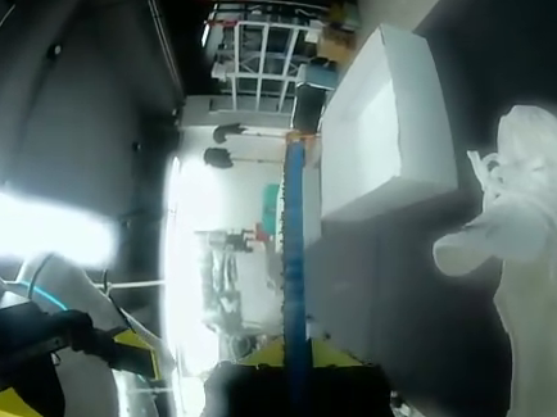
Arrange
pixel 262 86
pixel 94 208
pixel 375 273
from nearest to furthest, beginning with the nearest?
1. pixel 375 273
2. pixel 94 208
3. pixel 262 86

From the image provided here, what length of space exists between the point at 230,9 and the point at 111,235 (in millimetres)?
3497

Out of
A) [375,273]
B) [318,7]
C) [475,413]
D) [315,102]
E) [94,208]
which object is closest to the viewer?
[475,413]

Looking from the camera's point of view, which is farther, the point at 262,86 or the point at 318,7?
the point at 262,86

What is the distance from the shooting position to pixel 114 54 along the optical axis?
8.497 ft

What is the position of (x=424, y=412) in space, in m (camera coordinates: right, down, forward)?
(0.233, 0.328, 0.299)

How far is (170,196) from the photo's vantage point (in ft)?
14.539

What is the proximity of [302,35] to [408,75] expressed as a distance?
3.584 meters

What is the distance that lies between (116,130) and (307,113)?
3136 mm

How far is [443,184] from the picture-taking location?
31.3 cm

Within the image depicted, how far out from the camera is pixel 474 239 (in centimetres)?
11.4

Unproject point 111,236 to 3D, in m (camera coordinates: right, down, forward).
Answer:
(-2.615, 0.364, 3.626)

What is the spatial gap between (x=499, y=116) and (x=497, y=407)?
0.352 metres

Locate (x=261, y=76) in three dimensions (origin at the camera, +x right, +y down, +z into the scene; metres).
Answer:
(-0.291, -1.992, 3.736)

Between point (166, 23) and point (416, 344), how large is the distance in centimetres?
446.5

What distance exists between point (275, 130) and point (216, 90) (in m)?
1.511

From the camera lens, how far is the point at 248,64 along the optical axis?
148.25 inches

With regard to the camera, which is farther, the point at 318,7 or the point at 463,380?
the point at 318,7

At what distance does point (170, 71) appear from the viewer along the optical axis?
158.66 inches

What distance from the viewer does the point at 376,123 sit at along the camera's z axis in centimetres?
57.8

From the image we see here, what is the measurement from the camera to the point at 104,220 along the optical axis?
342.1 cm

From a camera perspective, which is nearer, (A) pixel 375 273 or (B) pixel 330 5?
(A) pixel 375 273

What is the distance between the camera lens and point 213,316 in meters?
1.412
